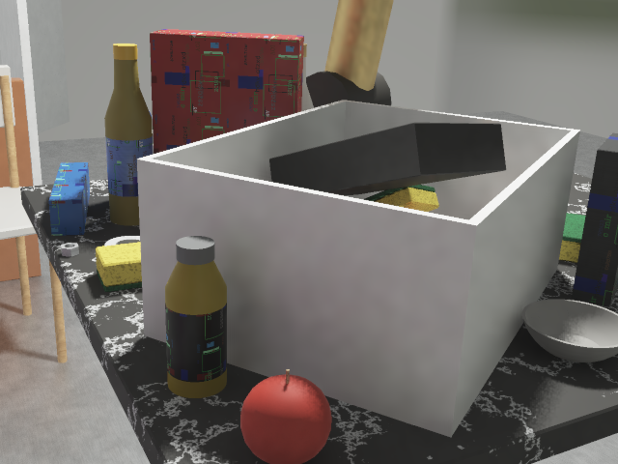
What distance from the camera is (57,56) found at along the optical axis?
5.351 meters

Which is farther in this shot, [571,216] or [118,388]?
[571,216]

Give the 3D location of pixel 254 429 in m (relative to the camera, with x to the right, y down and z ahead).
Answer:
(-0.037, 0.133, 0.493)

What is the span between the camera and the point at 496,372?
64.9cm

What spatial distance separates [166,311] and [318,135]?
0.390 metres

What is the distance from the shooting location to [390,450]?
537 millimetres

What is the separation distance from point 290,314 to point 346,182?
0.158 meters

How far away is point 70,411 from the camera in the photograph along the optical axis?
2.014 meters

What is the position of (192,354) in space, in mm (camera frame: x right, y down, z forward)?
(-92, 96, 578)

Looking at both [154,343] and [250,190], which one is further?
[154,343]

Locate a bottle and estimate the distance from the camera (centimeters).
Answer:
(126, 136), 93.3 centimeters

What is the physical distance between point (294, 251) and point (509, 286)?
20.0cm

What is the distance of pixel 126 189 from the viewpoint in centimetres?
95.7

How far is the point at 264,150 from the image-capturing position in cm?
79.8

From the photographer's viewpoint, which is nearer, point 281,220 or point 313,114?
point 281,220

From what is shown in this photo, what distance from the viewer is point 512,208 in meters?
0.588

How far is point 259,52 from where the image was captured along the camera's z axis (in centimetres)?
92.1

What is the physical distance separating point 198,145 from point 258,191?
139 millimetres
